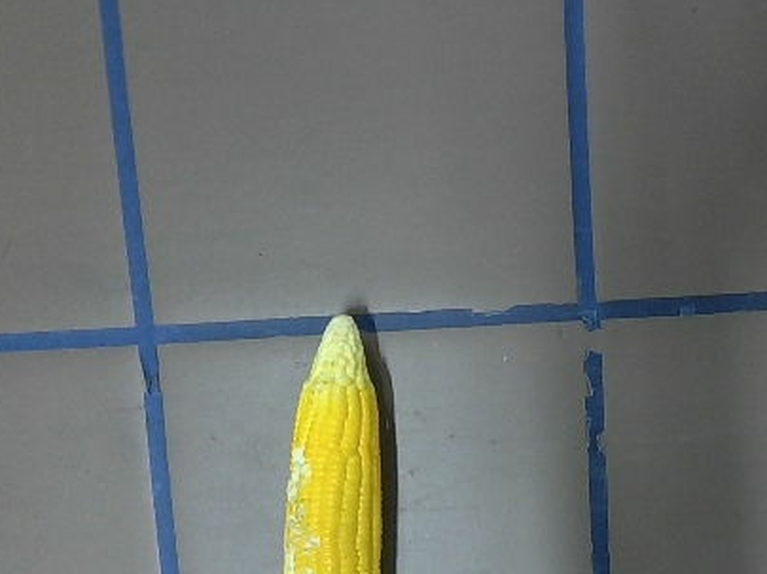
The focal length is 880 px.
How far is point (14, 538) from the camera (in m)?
0.49
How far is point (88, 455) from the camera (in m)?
0.48
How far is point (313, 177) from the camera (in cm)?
46.4
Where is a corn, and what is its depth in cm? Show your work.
Location: (332, 527)
Endpoints: (287, 493), (380, 495)
Span in the image = √((380 - 287)² + (495 - 493)²) = 93 px
True span ≈ 4.7 cm
Distance = focal length · true span / span in the image = 880 · 4.7 / 93 = 44.5 cm
